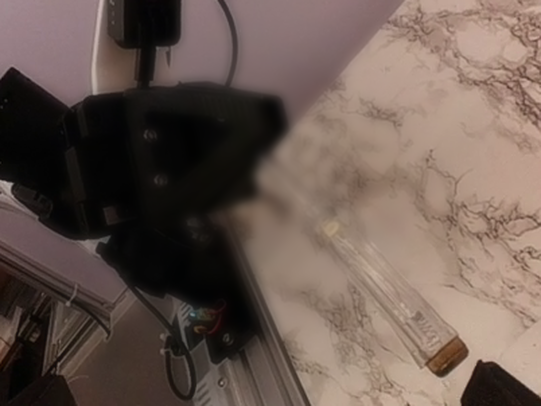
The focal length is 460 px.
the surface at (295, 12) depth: 0.633 m
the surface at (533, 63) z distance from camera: 0.363 m
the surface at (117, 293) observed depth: 0.761 m
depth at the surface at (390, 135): 0.470 m
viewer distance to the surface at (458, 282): 0.323 m
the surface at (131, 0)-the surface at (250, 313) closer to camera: The surface at (131, 0)
